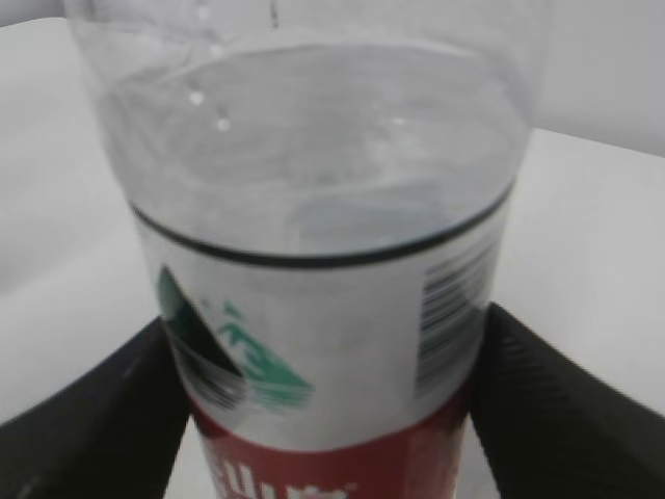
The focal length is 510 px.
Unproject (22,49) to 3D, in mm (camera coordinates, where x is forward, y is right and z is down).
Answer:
(605, -368, -214)

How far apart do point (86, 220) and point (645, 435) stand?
294 millimetres

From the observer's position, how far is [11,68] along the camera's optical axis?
1.784 feet

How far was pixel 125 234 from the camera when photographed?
282 millimetres

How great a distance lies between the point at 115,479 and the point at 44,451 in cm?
1.7

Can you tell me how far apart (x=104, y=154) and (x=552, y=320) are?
12.20 inches

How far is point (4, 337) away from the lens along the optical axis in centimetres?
22.1

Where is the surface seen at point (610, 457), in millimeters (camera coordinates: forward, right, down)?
(64, 34, 28)

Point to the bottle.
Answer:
(323, 269)

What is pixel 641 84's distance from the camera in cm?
34.8

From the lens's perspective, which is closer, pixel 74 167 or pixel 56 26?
pixel 74 167

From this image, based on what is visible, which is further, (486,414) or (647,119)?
(647,119)

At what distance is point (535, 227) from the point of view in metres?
0.274

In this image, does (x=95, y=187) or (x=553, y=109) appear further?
(x=553, y=109)

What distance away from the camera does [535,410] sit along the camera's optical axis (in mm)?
85

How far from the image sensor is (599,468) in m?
0.065

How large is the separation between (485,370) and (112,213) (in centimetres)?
25.6

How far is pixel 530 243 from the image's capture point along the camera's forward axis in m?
0.262
